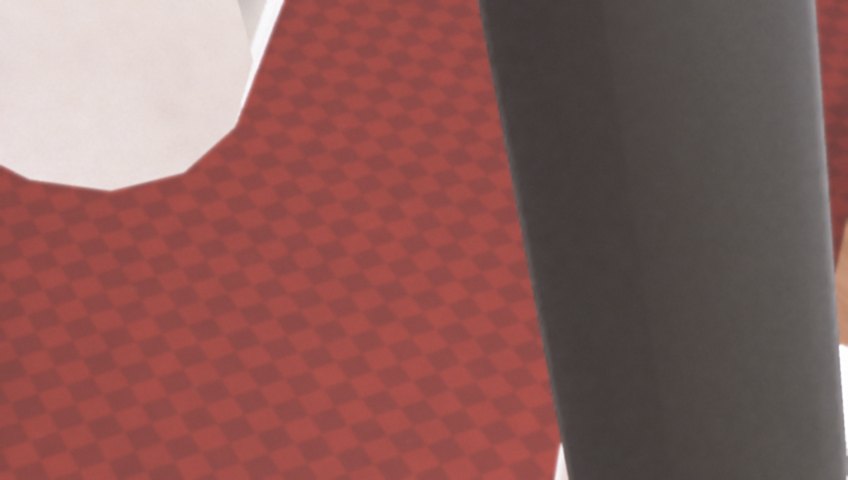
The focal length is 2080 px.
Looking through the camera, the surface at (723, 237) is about 407 mm away.
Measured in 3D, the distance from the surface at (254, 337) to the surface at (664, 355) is 1764 mm.
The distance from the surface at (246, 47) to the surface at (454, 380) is 1709 mm.
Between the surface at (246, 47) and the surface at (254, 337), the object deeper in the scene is the surface at (254, 337).
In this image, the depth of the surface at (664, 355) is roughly 425 mm.
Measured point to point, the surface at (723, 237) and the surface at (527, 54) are 54 mm apart.
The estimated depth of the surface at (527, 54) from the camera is 391 mm.
